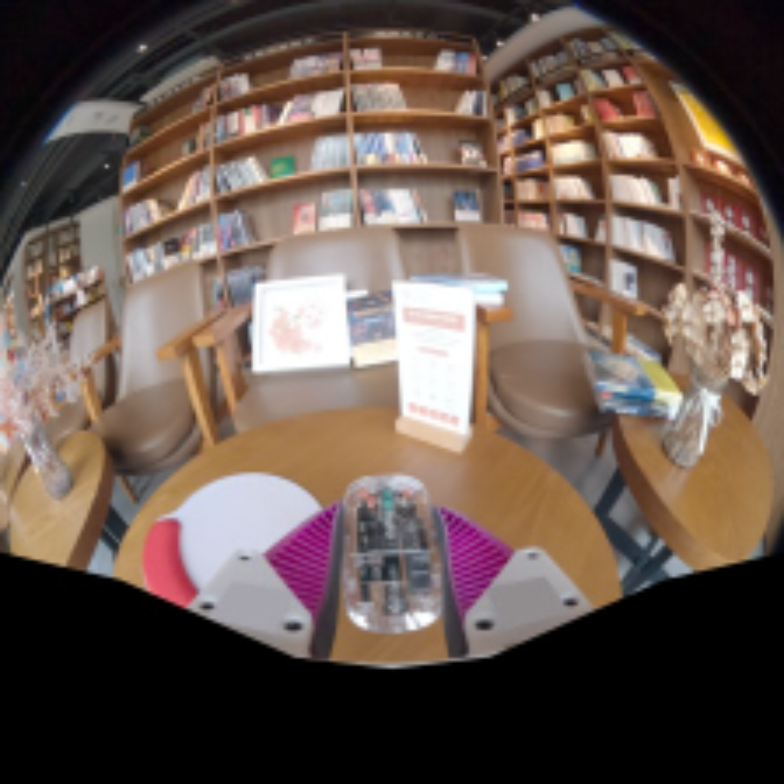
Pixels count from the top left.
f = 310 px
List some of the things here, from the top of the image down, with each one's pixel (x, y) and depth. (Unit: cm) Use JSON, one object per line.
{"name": "book", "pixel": [470, 152], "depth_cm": 145.6}
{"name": "book", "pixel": [281, 166], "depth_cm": 147.9}
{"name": "book", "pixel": [467, 201], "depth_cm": 166.1}
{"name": "book", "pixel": [337, 208], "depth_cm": 155.5}
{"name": "book", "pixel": [302, 211], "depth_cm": 172.3}
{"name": "brown leather chair", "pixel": [369, 260], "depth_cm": 93.4}
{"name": "book", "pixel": [481, 281], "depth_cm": 69.4}
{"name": "white sign", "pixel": [435, 323], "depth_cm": 36.0}
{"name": "white picture frame", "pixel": [299, 323], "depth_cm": 90.2}
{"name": "book", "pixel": [372, 334], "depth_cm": 90.1}
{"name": "brown leather chair", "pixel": [540, 386], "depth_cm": 73.5}
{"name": "brown leather chair", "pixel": [148, 428], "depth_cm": 65.7}
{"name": "wooden sign holder", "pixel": [414, 428], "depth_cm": 44.4}
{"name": "white round mouse pad", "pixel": [253, 512], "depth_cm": 32.8}

